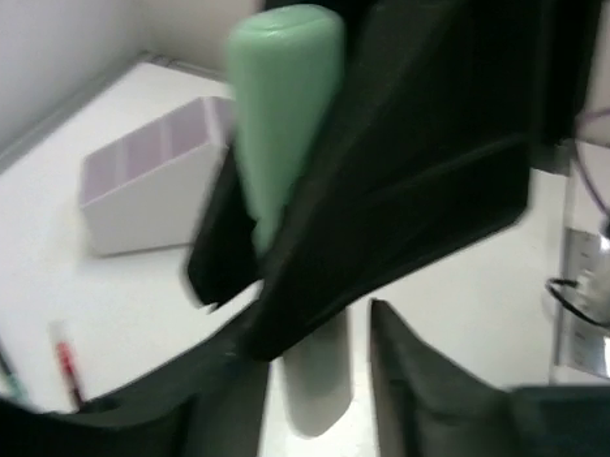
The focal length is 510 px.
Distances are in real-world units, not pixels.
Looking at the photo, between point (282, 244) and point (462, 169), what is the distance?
0.045 m

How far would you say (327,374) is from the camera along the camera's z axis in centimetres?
13.0

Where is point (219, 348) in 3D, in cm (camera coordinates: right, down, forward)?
(-1.7, 2.5, 10.4)

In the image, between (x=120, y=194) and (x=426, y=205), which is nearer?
(x=426, y=205)

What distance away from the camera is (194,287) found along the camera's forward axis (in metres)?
0.119

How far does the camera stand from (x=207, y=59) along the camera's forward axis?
92.3 centimetres

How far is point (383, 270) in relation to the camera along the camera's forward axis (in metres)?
0.114

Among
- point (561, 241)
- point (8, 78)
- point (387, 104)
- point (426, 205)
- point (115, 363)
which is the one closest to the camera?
point (387, 104)

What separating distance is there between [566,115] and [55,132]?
74.7 cm

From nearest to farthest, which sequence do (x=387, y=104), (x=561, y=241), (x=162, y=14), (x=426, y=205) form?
1. (x=387, y=104)
2. (x=426, y=205)
3. (x=561, y=241)
4. (x=162, y=14)

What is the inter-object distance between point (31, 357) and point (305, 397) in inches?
17.69

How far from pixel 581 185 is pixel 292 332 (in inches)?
27.21

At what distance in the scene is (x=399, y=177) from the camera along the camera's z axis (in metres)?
0.104

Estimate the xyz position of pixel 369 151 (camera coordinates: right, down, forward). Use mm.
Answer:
(12, -14, 95)

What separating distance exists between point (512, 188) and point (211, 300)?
7.7cm

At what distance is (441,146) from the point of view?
108 millimetres

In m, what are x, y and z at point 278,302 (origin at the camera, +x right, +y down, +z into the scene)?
(-0.005, 0.015, 0.100)

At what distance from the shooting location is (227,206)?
11.6cm

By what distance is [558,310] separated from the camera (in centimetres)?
53.5

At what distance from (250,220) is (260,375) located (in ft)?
0.138

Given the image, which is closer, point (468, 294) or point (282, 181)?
point (282, 181)

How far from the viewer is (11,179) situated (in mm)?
667

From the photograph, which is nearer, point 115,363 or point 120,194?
point 115,363
